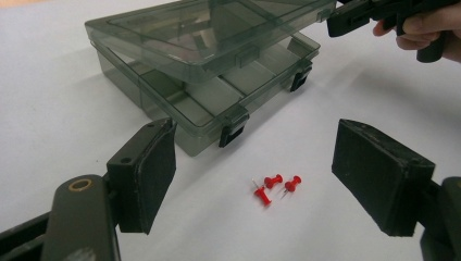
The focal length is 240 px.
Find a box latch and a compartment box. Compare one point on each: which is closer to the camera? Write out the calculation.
Box latch: pixel (236, 120), depth ≈ 18.0 cm
Compartment box: pixel (210, 106), depth ≈ 21.5 cm
Compare the depths: 18.0 < 21.5
Closer to the camera: box latch
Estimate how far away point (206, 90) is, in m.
0.208
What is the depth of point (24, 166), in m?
0.154
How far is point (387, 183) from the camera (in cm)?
7.2
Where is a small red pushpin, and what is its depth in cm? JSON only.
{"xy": [290, 185], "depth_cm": 18.5}
